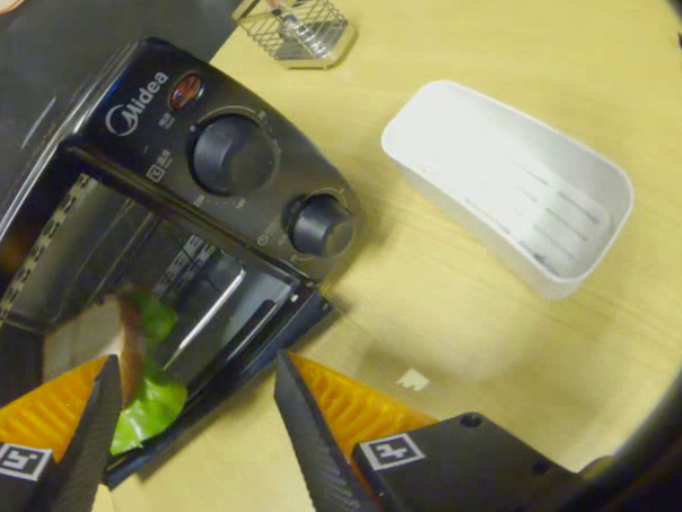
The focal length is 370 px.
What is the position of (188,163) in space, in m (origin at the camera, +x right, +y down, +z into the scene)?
(-0.053, -0.038, 0.120)

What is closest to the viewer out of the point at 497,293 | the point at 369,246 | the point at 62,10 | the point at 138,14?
the point at 497,293

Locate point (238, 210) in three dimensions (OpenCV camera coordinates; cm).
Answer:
(-4.1, -2.1, 14.5)

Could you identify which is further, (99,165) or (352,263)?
(352,263)

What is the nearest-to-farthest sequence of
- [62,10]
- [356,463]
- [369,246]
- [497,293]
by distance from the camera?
1. [356,463]
2. [497,293]
3. [369,246]
4. [62,10]

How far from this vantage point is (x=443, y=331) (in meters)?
0.203

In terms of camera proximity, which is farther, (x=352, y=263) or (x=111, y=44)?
(x=111, y=44)

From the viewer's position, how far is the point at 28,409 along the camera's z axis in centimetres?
7.4

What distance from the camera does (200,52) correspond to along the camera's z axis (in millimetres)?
545

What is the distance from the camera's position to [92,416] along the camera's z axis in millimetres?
83

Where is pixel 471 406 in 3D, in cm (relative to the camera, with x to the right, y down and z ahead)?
(7.8, 9.0, 17.6)

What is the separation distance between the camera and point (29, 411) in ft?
0.240

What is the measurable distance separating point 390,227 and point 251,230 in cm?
11.6

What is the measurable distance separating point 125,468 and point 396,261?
0.256 m

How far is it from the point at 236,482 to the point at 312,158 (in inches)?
9.37

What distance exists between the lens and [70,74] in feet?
1.321

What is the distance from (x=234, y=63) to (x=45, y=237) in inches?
19.89

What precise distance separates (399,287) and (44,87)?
1.973 ft

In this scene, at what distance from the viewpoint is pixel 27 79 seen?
1.159 ft

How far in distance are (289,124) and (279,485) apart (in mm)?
237

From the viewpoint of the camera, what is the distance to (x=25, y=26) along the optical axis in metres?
0.300

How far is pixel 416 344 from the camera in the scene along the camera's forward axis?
8.12 inches

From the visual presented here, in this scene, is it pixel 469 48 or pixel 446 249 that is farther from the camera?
pixel 469 48
